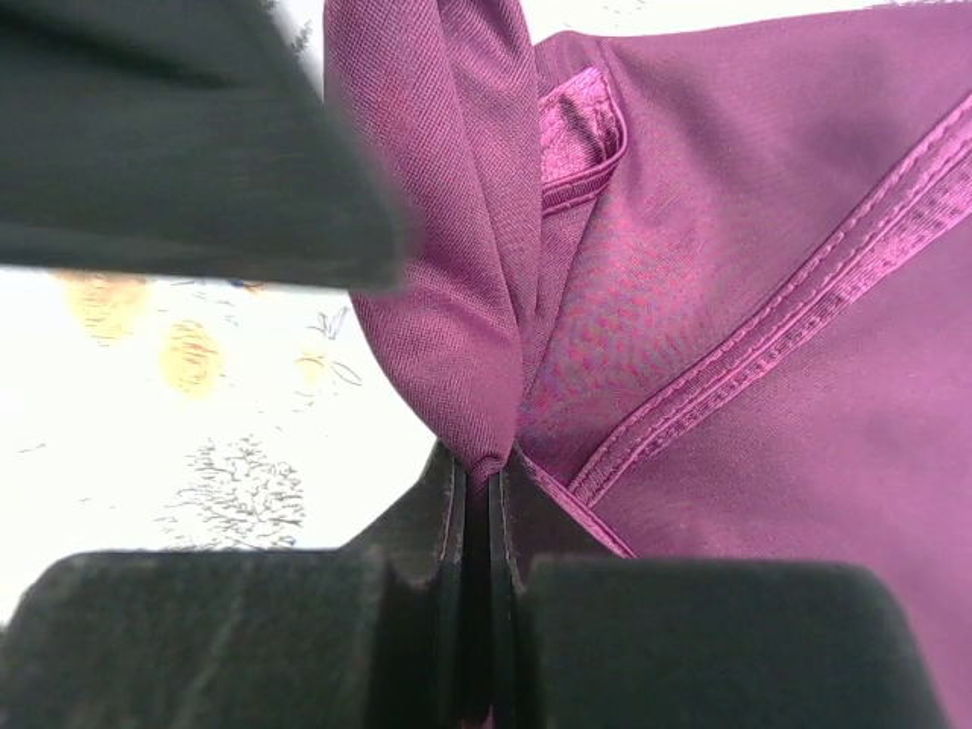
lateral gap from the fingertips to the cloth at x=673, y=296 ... right: 46 mm
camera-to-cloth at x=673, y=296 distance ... 143 mm
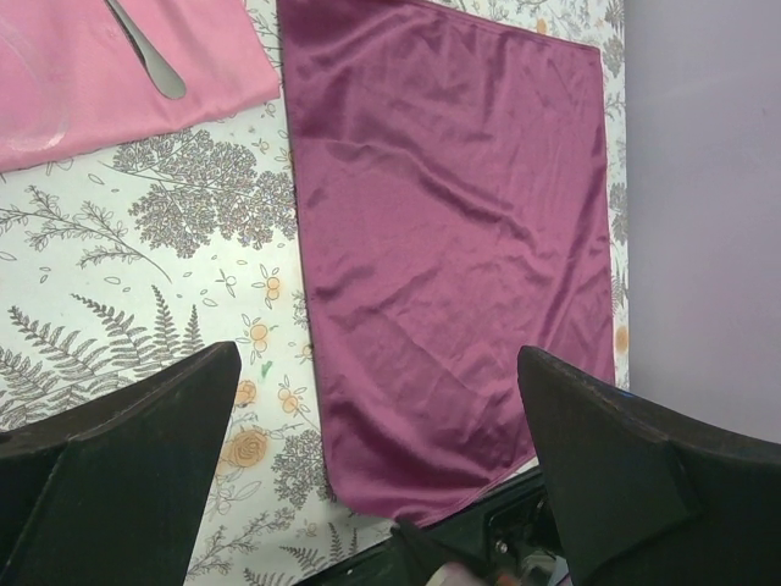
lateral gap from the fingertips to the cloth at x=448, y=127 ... right: 64 mm
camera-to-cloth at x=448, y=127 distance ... 456 mm
